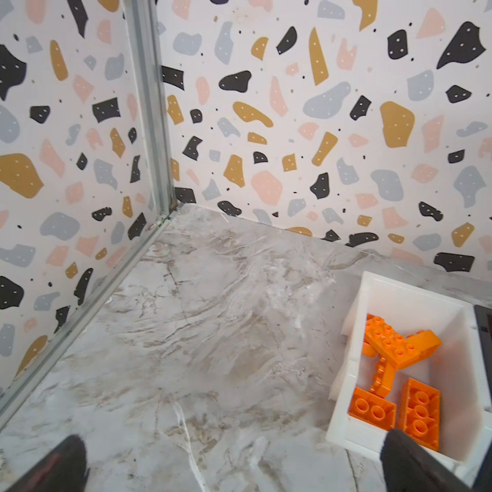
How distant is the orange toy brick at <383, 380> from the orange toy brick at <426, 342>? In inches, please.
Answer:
about 3.2 in
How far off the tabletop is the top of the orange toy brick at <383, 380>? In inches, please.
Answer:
about 1.4 in
